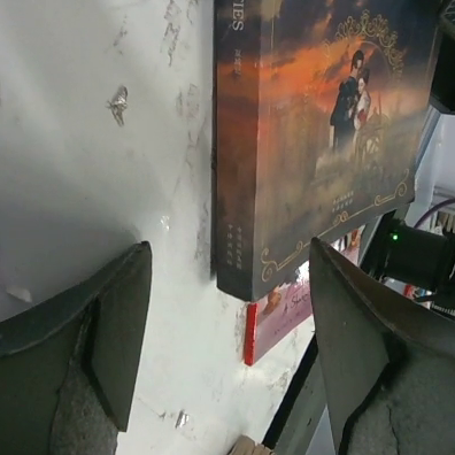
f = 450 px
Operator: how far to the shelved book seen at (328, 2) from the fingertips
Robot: Around 99 mm to the shelved book seen at (328, 2).
